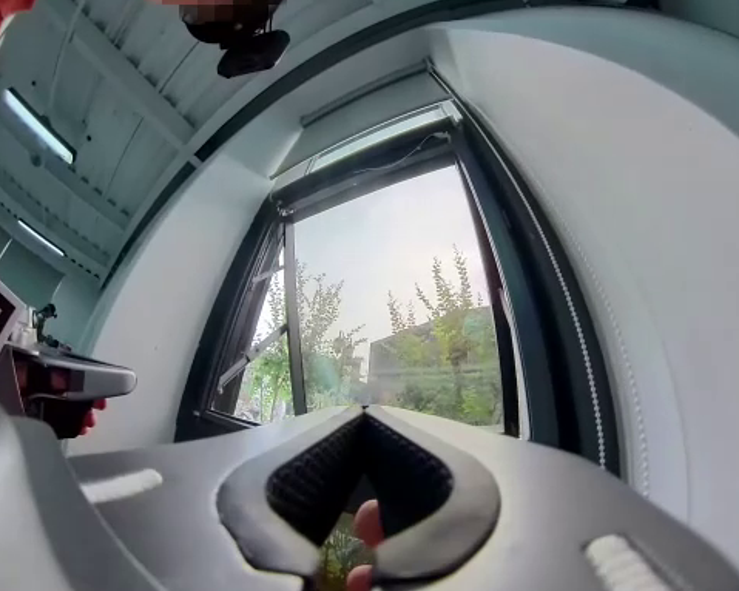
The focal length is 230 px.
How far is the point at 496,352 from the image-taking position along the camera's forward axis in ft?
1.83

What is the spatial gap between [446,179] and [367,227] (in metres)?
0.30

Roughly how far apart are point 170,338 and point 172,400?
0.15m

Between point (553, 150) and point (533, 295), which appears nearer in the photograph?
point (553, 150)

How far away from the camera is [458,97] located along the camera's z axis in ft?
1.93

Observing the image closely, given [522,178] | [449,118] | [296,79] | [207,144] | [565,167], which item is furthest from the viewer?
[207,144]

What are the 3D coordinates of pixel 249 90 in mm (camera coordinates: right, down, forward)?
(-734, -1265, 1061)

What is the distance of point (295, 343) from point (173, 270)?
45.6cm

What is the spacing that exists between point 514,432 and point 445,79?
1208 mm

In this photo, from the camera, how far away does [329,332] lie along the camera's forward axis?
77.2 centimetres

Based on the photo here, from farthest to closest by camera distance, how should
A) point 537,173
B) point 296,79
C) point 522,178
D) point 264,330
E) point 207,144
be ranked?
point 207,144 > point 296,79 > point 264,330 > point 522,178 > point 537,173

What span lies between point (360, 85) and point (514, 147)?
3.707 feet

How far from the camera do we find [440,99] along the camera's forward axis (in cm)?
58.8

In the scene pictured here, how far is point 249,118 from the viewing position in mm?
1276

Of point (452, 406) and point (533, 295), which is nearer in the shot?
point (533, 295)

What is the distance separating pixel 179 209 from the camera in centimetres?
50.8

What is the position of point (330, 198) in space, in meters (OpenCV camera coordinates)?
(-0.139, -0.353, 0.807)

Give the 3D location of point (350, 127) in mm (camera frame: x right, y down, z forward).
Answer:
(-67, -634, 769)

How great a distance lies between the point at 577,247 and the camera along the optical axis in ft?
0.70

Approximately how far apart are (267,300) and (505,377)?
750 mm

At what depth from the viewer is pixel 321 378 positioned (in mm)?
763

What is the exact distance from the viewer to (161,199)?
70.86 inches

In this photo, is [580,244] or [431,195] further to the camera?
[431,195]
